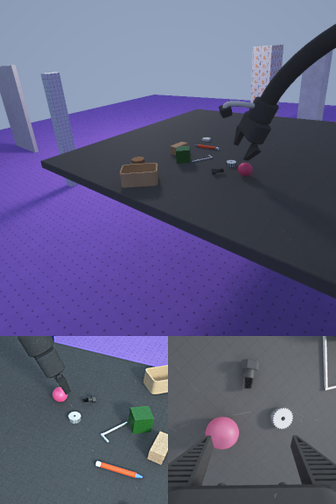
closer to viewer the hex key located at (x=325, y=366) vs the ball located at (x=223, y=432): ball
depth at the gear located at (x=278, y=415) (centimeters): 18.5
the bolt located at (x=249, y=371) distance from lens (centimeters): 15.9
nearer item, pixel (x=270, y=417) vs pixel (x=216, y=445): pixel (x=216, y=445)
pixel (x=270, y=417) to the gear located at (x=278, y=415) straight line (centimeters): 1.4
